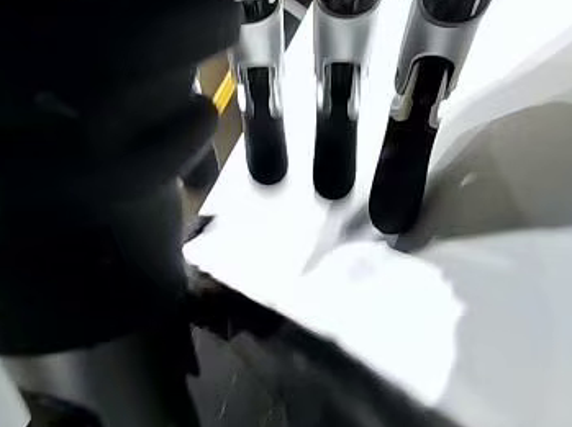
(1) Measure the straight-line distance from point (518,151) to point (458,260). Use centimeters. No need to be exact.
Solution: 3
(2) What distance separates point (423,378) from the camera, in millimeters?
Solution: 91
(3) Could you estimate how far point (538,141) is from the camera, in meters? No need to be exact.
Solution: 0.10
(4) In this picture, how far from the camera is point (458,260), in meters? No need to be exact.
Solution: 0.10
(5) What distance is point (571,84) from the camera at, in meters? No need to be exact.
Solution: 0.10
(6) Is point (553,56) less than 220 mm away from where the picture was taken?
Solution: yes
